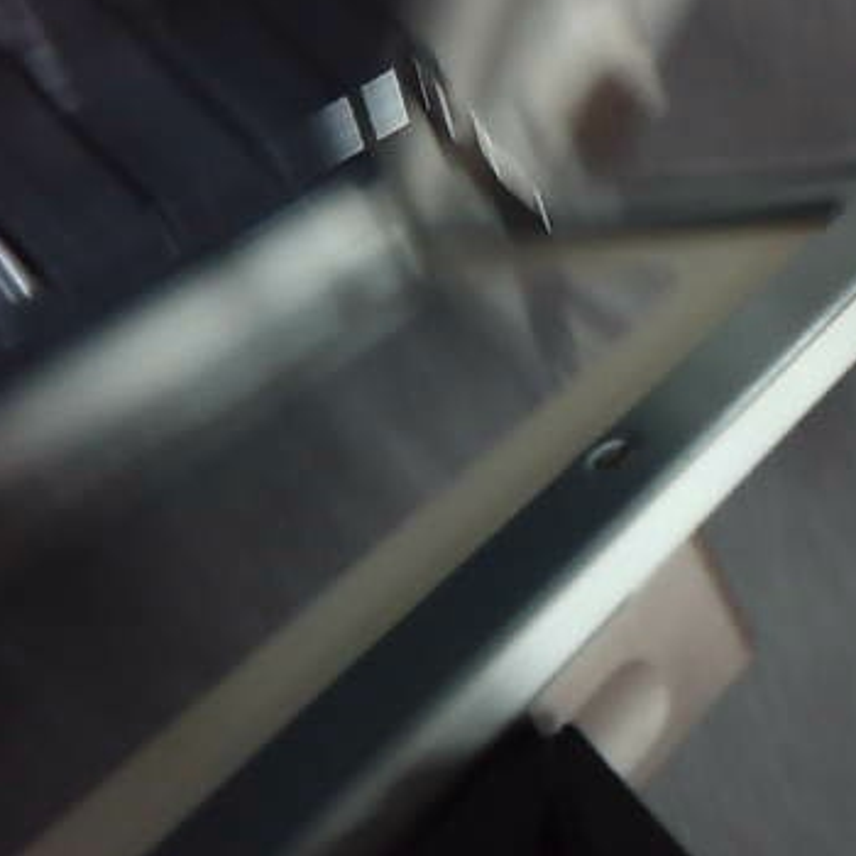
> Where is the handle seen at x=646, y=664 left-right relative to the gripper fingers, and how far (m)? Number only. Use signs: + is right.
0.011
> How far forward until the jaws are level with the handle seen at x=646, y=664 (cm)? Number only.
1.3
